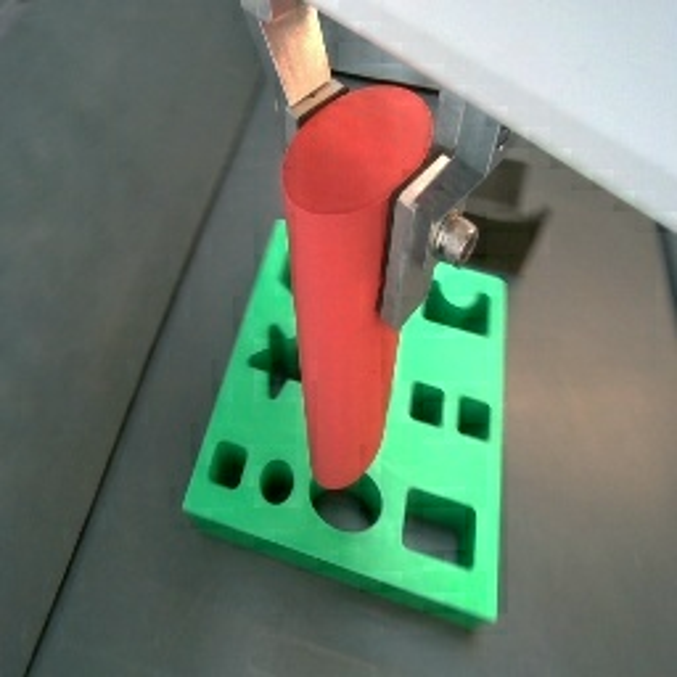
| depth difference (the spot at pixel column 538, row 215 farther than the spot at pixel column 321, row 152) | 28.4 centimetres |
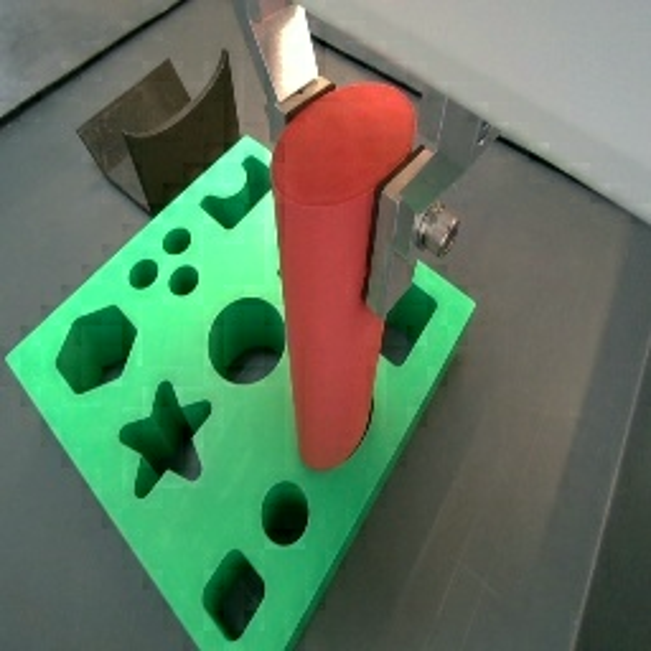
| depth difference (the spot at pixel column 621, row 481 farther than the spot at pixel column 614, row 603) | 4.2 centimetres |
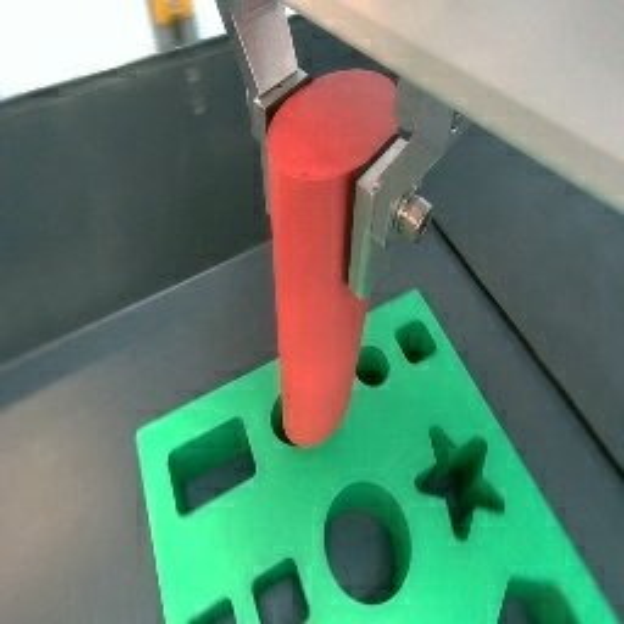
| depth difference (the spot at pixel column 162, row 30 farther than the spot at pixel column 240, row 23) | 20.4 centimetres |
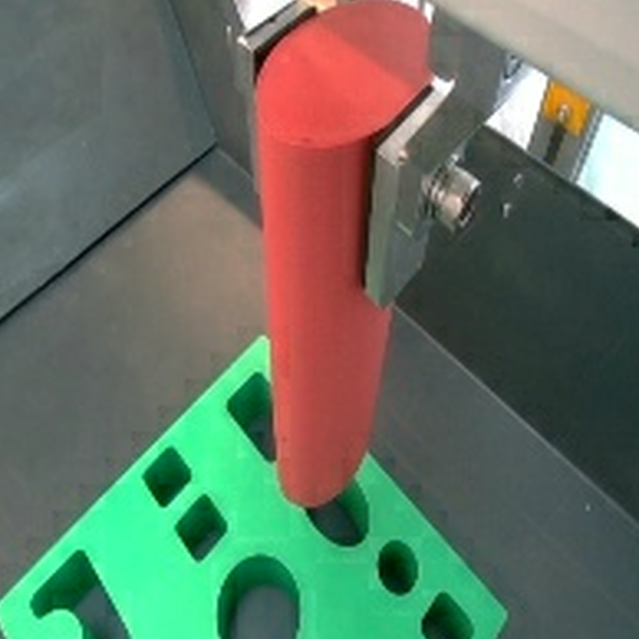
| depth difference (the spot at pixel column 426, row 344 farther than the spot at pixel column 518, row 627) | 11.0 centimetres |
